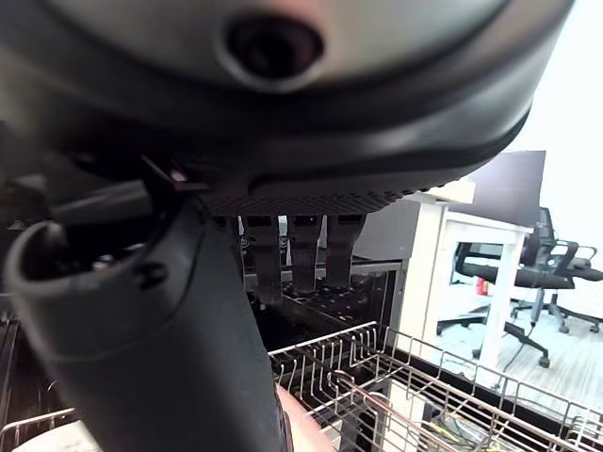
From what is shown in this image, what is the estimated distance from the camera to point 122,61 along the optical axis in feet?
0.149

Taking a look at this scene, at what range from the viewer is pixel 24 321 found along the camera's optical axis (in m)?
0.051

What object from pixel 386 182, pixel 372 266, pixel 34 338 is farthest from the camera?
pixel 372 266

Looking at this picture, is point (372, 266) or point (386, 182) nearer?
point (386, 182)

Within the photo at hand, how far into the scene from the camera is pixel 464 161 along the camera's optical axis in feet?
0.223

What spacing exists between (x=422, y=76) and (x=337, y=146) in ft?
0.065

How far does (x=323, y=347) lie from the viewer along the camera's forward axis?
0.502 metres

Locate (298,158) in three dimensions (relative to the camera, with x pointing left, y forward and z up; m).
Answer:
(0.000, 0.063, 0.017)

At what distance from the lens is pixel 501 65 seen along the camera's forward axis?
0.052 m

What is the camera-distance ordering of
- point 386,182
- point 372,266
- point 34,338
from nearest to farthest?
point 34,338 → point 386,182 → point 372,266

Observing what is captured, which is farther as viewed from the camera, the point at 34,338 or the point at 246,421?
the point at 246,421

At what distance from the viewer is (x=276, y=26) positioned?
0.044m

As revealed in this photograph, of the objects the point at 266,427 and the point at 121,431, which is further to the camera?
the point at 266,427

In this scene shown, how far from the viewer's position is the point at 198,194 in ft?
0.224

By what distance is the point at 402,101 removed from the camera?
5.5cm

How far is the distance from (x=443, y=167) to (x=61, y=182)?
0.081 m

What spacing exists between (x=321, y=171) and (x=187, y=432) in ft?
0.216

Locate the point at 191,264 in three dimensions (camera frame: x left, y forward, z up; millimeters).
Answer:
(22, 57, -6)

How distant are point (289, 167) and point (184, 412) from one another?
0.191 ft

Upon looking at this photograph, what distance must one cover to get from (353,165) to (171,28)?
0.137 ft

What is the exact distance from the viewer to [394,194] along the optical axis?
3.24 inches

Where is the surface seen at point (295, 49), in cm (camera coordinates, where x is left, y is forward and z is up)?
(0.1, 4.7, 3.1)

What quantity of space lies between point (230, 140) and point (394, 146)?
35 millimetres
